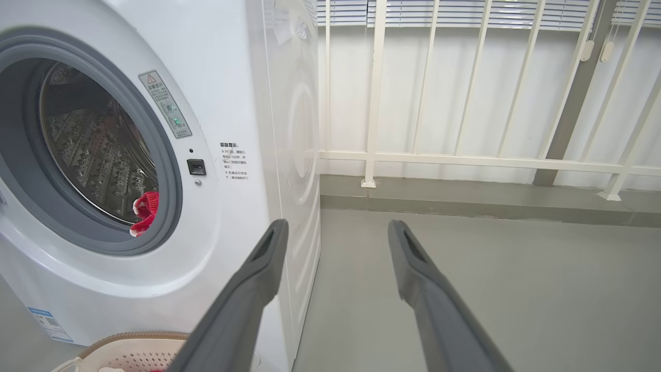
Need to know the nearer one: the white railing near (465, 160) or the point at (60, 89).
the point at (60, 89)

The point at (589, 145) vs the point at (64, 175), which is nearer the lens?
the point at (64, 175)

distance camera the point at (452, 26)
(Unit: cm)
about 97.8 cm

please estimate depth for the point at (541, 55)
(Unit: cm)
about 104.5 cm

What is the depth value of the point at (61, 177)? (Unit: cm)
about 46.5 cm

